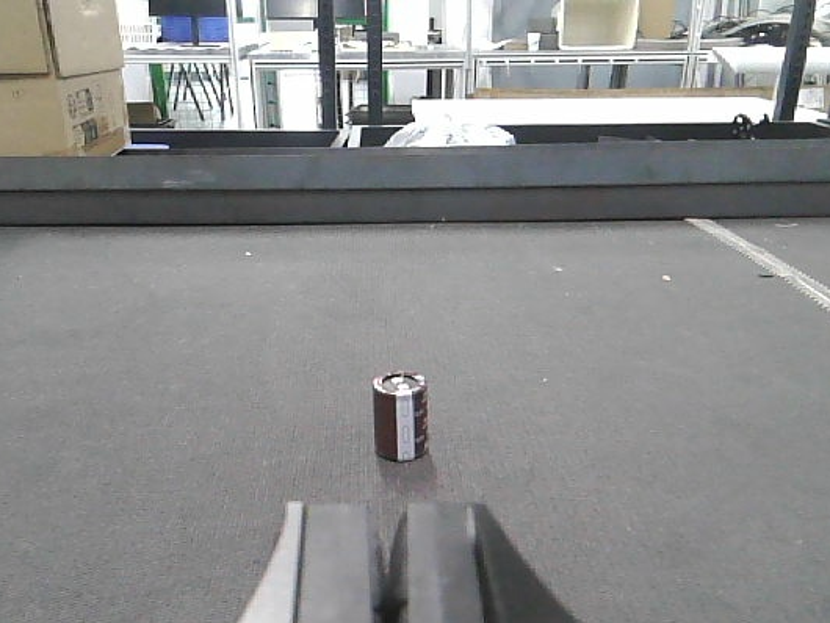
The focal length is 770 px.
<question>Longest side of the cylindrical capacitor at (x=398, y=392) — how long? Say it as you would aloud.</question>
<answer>five centimetres</answer>
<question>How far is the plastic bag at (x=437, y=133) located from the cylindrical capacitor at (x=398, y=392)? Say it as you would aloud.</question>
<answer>one hundred thirty centimetres</answer>
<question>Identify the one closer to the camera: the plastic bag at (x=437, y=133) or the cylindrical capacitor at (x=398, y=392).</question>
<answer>the cylindrical capacitor</answer>
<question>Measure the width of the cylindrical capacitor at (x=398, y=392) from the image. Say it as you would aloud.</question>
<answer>three centimetres</answer>
